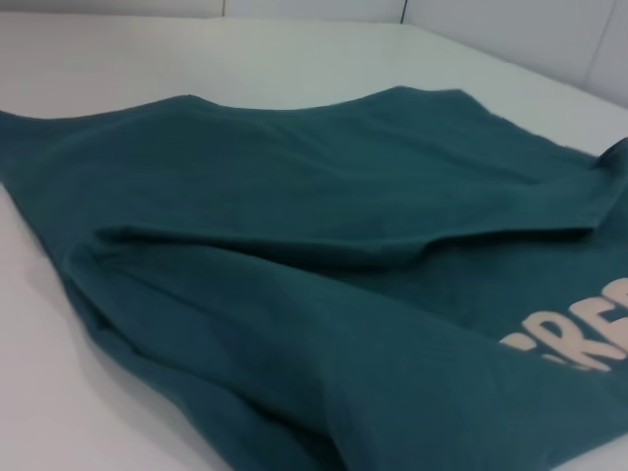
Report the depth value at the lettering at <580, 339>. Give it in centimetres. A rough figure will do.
around 31cm
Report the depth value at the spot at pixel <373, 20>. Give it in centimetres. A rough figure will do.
around 106cm
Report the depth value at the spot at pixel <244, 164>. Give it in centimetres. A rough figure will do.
around 45cm
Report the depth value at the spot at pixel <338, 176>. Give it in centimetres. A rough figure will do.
around 45cm
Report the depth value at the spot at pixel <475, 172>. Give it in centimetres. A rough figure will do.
around 50cm
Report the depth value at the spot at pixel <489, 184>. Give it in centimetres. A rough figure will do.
around 48cm
